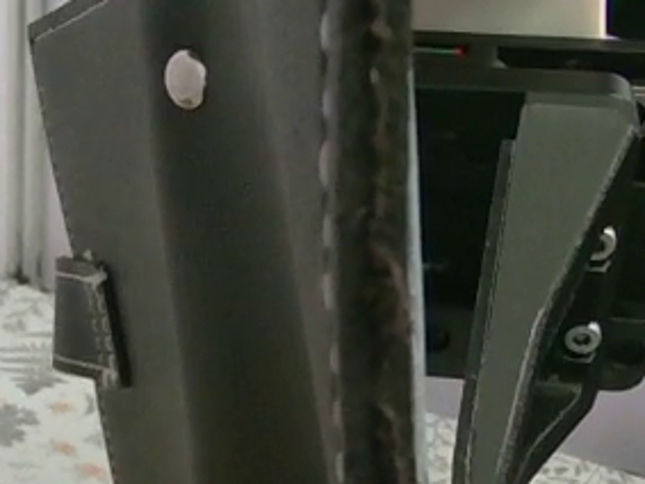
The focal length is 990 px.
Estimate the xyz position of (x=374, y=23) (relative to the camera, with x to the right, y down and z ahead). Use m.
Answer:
(0.003, -0.013, 0.062)

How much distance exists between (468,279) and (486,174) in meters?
0.026

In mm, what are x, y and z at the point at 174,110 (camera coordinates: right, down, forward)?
(-17, -15, 117)

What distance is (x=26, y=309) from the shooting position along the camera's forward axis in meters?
0.943

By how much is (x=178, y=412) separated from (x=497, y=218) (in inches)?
2.28

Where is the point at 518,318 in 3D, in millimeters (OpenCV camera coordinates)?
(29, 11, 144)

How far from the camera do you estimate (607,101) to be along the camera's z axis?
0.167 metres

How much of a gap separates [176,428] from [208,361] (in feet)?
0.052

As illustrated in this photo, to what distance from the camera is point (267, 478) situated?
0.120 m

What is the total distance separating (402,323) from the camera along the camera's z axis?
0.212ft

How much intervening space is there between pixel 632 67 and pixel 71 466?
0.598m

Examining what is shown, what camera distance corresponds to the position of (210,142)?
113mm

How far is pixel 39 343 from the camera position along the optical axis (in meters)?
0.878

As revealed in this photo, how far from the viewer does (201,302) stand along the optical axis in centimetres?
12.2

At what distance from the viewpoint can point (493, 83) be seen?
17.1 cm

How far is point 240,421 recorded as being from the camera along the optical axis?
0.398 ft

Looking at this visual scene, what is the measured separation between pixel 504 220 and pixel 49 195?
3.067ft

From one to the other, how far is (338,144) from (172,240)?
2.48 inches
